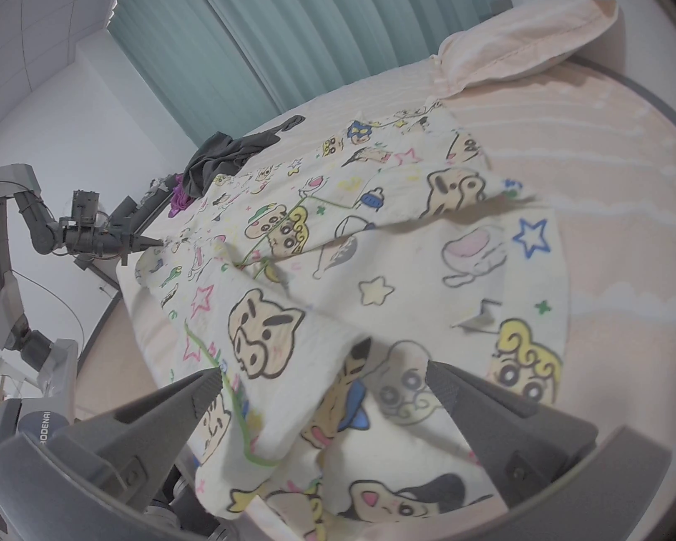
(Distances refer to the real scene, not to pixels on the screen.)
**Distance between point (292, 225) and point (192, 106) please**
272.5 centimeters.

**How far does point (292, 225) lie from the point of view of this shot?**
18.1 centimeters.

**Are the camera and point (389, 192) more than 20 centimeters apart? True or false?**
False.

